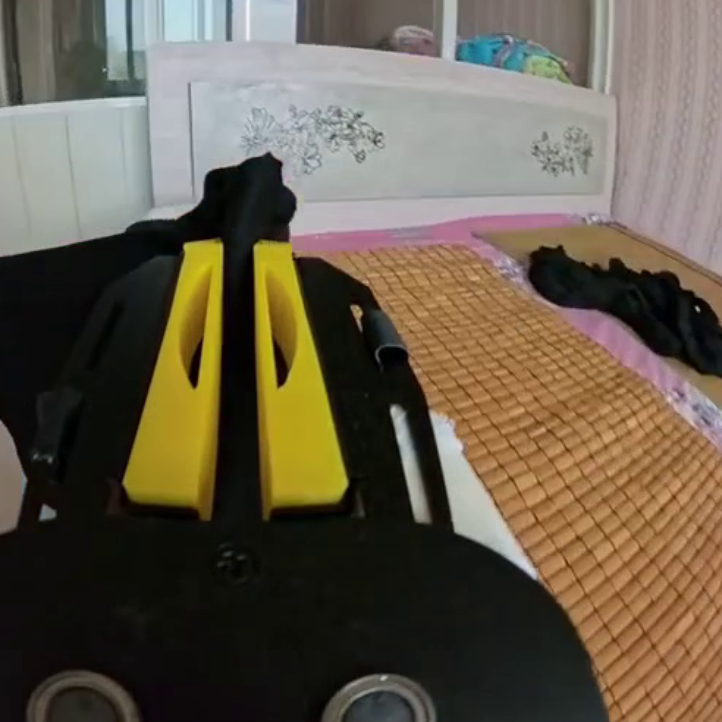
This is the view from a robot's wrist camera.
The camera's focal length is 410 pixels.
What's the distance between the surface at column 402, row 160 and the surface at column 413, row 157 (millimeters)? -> Straight-line distance, the surface at column 402, row 160 to the surface at column 413, row 157: 43 mm.
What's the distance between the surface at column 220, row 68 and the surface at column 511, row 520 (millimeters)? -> Straight-line distance, the surface at column 220, row 68 to the surface at column 511, row 520: 1250 mm.
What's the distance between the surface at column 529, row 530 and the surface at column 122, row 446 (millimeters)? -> Straight-line distance, the surface at column 529, row 530 to the surface at column 122, row 446: 664 mm.
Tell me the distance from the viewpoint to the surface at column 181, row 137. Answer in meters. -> Along the camera's viewing axis, the surface at column 181, row 137 is 0.970 m out.
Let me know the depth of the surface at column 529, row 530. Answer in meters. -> The surface at column 529, row 530 sits 0.605 m from the camera.
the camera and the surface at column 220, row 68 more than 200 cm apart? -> no
